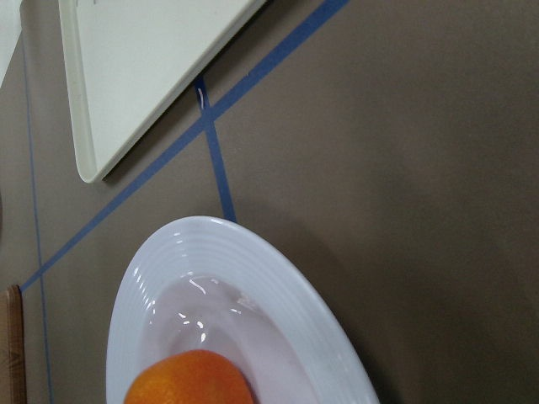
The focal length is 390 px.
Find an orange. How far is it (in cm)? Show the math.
Location: (199, 376)
Opposite edges: (137, 376), (242, 376)
Apparent span = 242 - 137 = 105 px
True span ≈ 5.4 cm
Distance = focal length * true span / apparent span = 390 * 5.4 / 105 = 20.1 cm
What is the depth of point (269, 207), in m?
0.212
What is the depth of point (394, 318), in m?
0.159
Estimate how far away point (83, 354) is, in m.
0.404
